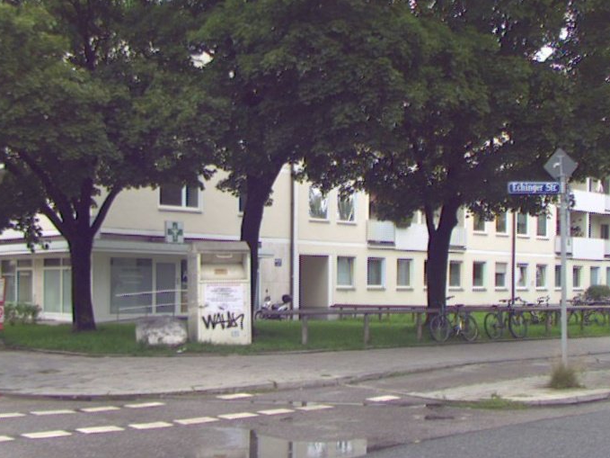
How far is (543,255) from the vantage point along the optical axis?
5432cm

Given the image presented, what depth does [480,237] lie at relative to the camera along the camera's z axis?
49605 millimetres

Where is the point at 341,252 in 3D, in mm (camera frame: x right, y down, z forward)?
(1635, 1075, 41526)

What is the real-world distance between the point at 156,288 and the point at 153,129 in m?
16.6

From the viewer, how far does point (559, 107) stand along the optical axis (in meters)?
20.0

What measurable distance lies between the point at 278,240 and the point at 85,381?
2451cm

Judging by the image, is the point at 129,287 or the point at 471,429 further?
the point at 129,287

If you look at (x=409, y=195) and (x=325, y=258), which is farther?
(x=325, y=258)

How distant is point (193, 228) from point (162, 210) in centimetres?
165

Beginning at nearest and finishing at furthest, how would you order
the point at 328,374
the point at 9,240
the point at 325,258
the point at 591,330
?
the point at 328,374
the point at 591,330
the point at 9,240
the point at 325,258

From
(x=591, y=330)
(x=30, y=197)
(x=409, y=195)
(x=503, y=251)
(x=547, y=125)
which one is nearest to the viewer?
(x=547, y=125)

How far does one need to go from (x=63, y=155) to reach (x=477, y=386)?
8424 millimetres

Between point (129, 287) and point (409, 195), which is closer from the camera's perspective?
point (409, 195)

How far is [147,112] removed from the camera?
1776 centimetres

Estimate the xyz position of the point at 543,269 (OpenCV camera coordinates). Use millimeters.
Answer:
(14255, 2417, 55226)

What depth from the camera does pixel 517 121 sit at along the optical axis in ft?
67.5

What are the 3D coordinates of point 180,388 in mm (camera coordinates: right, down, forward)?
(-1940, 2361, 13558)

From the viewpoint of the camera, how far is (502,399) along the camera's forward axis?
42.3 feet

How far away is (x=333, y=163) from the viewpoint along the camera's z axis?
2919cm

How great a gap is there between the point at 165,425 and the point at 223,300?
326 inches

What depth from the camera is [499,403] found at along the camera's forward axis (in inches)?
501

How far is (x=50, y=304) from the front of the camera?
110ft

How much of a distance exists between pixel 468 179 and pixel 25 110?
418 inches
